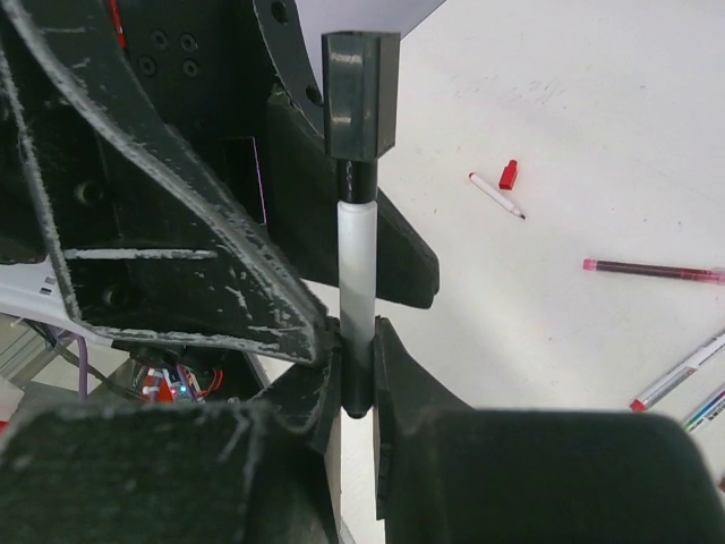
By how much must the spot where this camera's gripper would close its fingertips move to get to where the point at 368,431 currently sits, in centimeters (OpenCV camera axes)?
(0.6, 13.6, 28.3)

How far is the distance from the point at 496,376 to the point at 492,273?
106 mm

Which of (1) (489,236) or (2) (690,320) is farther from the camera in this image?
(1) (489,236)

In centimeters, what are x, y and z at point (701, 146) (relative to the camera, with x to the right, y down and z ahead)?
(32.5, -12.3, 42.0)

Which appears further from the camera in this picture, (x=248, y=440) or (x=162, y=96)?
(x=162, y=96)

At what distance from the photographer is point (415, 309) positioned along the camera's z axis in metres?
0.469

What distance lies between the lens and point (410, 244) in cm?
12.9

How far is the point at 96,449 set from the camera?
3.2 centimetres

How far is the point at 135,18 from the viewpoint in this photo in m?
0.128

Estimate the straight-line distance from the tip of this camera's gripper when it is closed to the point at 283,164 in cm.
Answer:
6.2

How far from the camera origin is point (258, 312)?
102 millimetres

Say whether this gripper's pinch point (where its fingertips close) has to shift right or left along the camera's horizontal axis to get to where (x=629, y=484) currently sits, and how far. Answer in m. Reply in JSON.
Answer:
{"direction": "right", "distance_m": 0.020}

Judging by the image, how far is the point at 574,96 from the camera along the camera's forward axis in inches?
19.89

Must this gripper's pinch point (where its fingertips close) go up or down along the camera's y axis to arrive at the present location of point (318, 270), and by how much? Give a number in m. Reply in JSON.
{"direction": "up", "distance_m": 0.019}

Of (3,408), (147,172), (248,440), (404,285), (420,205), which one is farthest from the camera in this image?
(3,408)

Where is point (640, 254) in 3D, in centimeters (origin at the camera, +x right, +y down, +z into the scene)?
(25.2, -1.9, 39.9)

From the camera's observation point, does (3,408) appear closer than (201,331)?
No

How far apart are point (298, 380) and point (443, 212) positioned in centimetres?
44.2

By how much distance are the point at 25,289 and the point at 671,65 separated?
68.1cm

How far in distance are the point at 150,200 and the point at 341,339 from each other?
0.062 metres

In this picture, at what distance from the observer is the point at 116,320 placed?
0.123 metres

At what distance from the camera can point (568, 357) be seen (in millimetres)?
387

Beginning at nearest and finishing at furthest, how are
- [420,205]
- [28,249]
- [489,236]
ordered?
1. [28,249]
2. [489,236]
3. [420,205]

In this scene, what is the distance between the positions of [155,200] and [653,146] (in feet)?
1.601

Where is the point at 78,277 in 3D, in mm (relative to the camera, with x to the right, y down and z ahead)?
(-78, 1, 120)

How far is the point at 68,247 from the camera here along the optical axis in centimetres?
11.7

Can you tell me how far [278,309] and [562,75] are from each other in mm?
559
